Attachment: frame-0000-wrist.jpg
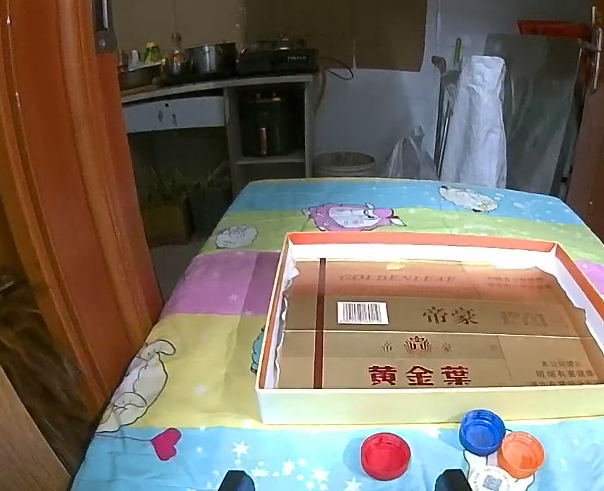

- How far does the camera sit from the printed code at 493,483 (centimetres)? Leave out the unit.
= 20.9
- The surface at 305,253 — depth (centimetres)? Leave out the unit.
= 47.2
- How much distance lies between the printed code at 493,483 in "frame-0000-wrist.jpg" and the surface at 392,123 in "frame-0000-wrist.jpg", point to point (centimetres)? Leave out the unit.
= 218.2
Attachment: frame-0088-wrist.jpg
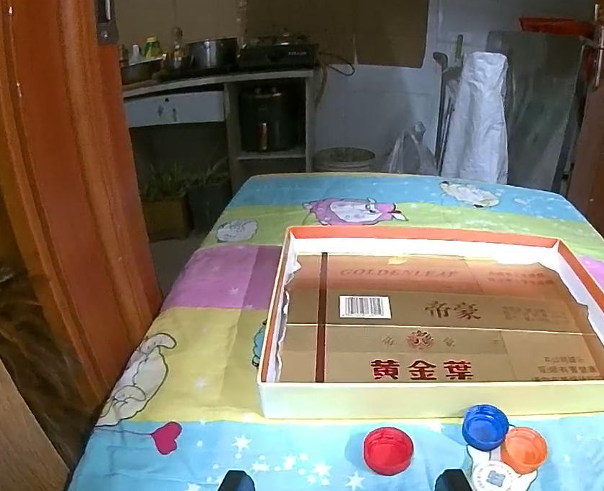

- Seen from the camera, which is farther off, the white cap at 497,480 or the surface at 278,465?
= surface at 278,465
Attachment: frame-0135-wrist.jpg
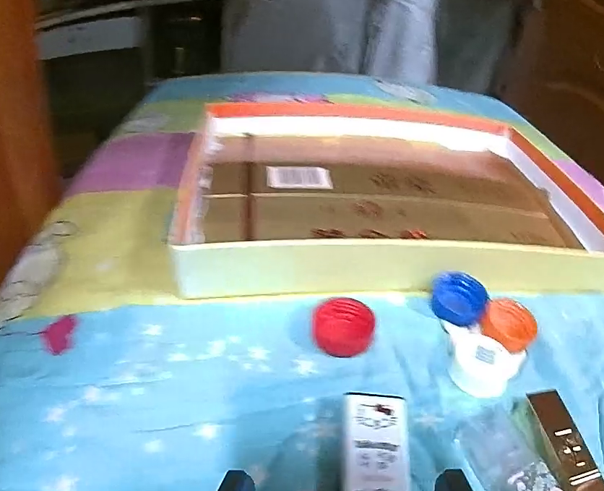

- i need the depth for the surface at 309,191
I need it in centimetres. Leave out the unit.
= 30.6
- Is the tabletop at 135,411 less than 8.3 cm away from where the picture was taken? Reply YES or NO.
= NO
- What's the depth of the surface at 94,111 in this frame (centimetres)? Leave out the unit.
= 176.5
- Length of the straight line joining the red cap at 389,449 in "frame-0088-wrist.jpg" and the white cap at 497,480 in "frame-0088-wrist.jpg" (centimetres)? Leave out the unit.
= 6.9
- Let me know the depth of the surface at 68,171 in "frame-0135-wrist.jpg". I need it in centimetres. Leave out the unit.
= 180.1
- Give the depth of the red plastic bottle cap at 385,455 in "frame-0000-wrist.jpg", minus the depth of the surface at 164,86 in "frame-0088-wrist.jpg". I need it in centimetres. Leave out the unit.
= -146.4
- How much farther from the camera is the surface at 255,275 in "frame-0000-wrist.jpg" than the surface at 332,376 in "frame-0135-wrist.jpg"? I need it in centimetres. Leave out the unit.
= 26.6
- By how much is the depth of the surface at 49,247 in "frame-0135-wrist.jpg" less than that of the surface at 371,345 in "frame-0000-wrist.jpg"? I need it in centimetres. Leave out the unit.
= 7.9
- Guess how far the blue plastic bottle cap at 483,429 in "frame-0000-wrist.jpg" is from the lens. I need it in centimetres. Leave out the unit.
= 24.8
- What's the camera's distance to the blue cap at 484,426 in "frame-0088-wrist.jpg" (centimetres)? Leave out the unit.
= 24.7
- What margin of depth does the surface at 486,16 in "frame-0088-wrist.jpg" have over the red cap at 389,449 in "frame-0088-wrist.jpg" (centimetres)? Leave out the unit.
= 168.6
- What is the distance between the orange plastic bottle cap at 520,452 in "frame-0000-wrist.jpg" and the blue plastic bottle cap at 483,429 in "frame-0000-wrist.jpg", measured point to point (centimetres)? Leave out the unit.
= 3.0
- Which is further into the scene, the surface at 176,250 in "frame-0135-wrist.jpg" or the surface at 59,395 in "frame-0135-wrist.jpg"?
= surface at 176,250 in "frame-0135-wrist.jpg"
